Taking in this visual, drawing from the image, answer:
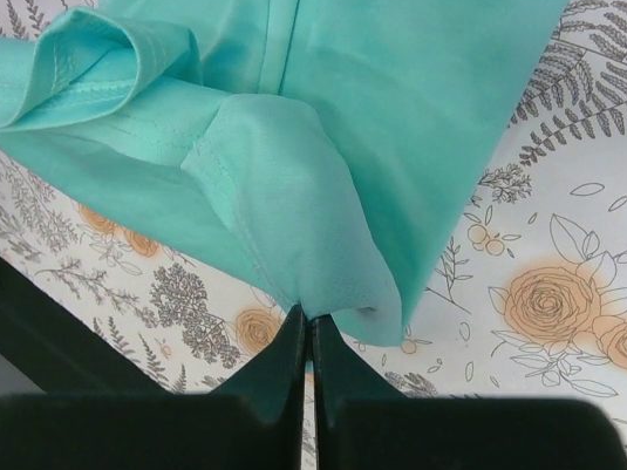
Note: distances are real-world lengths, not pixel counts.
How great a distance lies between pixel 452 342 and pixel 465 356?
1.0 cm

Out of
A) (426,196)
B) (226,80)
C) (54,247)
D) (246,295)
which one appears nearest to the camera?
(426,196)

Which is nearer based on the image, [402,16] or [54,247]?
[402,16]

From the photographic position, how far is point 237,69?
0.233 metres

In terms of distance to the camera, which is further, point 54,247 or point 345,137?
point 54,247

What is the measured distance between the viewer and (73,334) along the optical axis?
0.390 metres

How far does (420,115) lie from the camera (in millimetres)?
203

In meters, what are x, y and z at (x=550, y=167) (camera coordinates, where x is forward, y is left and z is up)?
(0.199, -0.102, 0.029)

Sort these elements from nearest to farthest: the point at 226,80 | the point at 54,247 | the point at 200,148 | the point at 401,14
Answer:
the point at 200,148 → the point at 401,14 → the point at 226,80 → the point at 54,247

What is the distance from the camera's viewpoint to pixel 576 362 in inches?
8.70

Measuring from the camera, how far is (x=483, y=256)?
0.733 ft

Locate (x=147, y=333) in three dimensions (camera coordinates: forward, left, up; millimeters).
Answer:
(348, 127, -75)

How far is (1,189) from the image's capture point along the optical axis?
0.364 meters

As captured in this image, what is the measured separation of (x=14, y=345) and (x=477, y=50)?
1.544 feet

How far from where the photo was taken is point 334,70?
0.212m

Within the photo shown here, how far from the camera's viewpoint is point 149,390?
1.218 feet

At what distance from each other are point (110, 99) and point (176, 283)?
0.173 meters

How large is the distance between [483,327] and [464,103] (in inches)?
4.43

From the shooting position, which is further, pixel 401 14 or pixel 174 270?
pixel 174 270

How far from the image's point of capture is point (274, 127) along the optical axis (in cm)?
16.5

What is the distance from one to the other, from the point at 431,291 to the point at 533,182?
7.3 centimetres

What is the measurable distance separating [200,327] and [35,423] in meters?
0.299

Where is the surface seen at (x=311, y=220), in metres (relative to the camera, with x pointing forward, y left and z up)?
(0.146, 0.001, 0.004)
